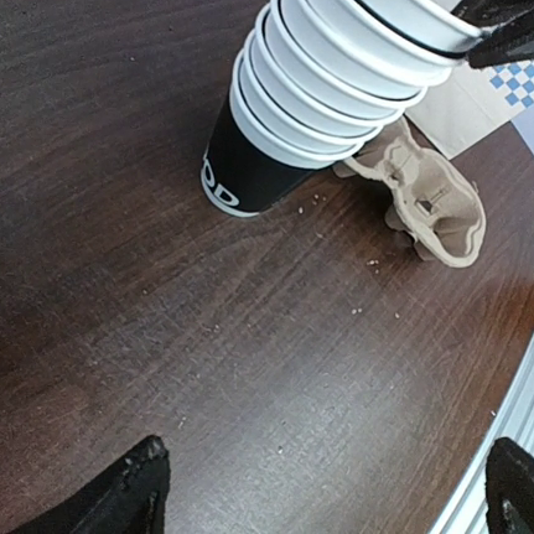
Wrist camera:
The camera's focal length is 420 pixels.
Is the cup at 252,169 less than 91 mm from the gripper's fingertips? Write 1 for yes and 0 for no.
0

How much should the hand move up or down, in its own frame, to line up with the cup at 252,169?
31 mm up

